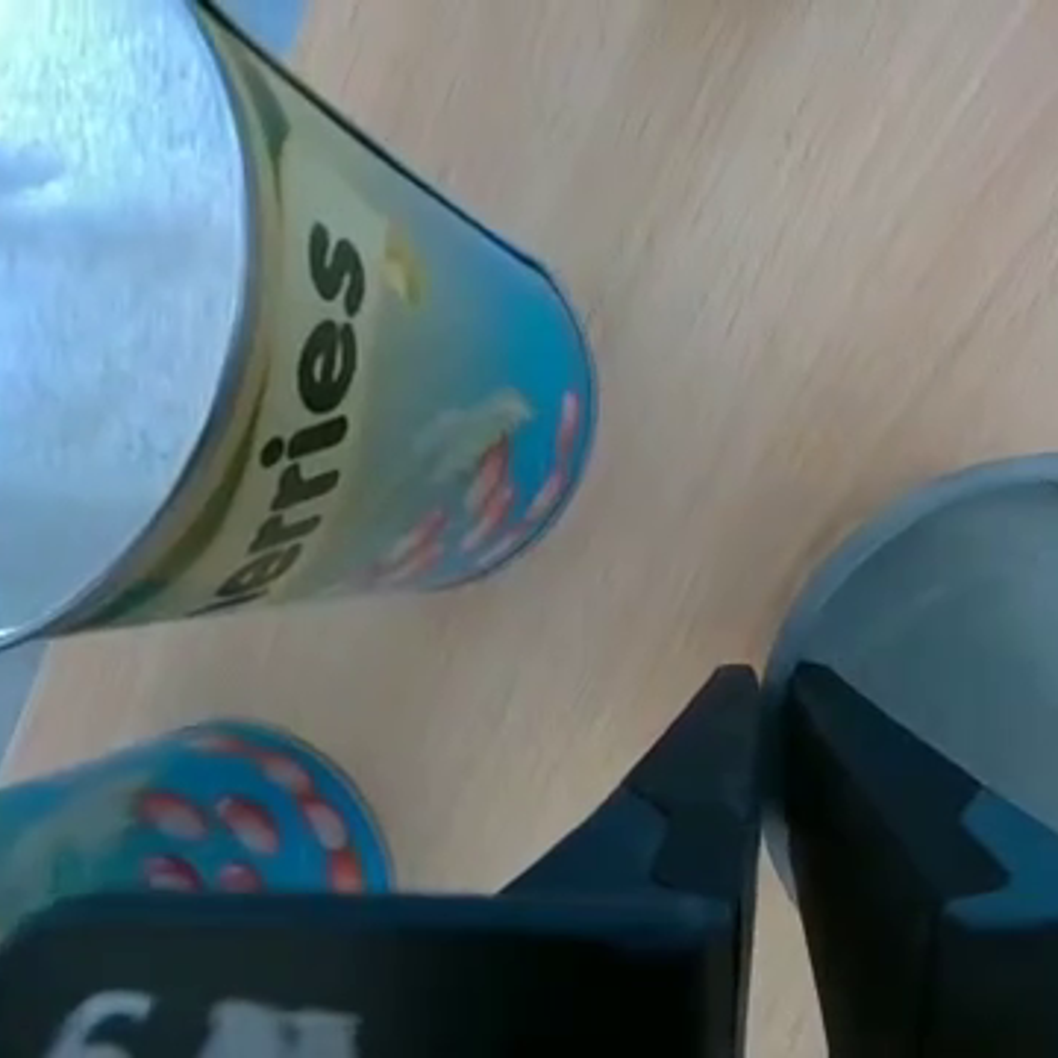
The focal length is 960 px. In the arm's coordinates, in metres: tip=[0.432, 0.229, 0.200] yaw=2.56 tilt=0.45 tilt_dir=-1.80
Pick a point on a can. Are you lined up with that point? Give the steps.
Can: pixel (192, 386)
Where the gripper would land: (790, 672)
Offset right in the image ≈ -0.043 m
Offset up in the image ≈ 0.029 m
Image right, in the arm's axes = (cos(yaw), sin(yaw)) = (cos(2.56), sin(2.56)) = (-0.836, 0.549)
Image up, in the arm's axes = (-sin(yaw), cos(yaw)) = (-0.549, -0.836)
Move = offset right * image right + offset up * image up = -0.043 * (-0.836, 0.549) + 0.029 * (-0.549, -0.836) = (0.020, -0.048) m
Target = tip + move = (0.432, 0.229) + (0.020, -0.048) = (0.452, 0.181) m
Length of the move = sqrt(0.020^2 + (-0.048)^2) = 0.052 m
Lined up (within 0.02 m)? 0.052 >= 0.02, so no
